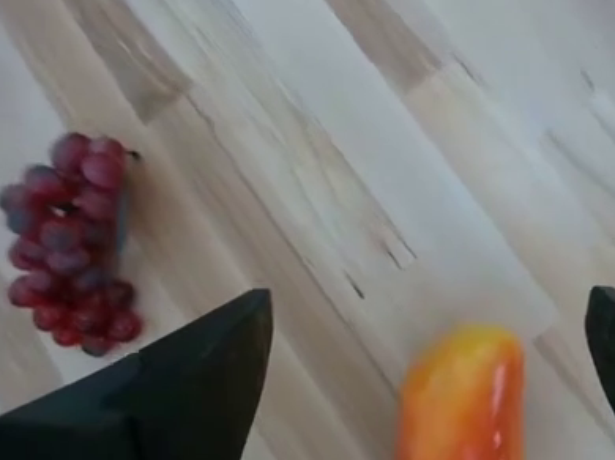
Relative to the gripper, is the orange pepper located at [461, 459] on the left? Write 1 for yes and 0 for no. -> 0
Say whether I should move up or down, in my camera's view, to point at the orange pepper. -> To face the orange pepper head-on, the arm should shift in its camera frame down.
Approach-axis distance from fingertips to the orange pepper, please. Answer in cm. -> Measured along the approach axis, the fingertips are short of the orange pepper by 7.6 cm.
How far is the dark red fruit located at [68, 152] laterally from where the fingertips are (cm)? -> The lateral shift required before the jaws line up with the dark red fruit located at [68, 152] is 17.8 cm to the left.
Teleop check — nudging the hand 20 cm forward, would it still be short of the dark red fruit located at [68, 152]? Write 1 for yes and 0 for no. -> 0
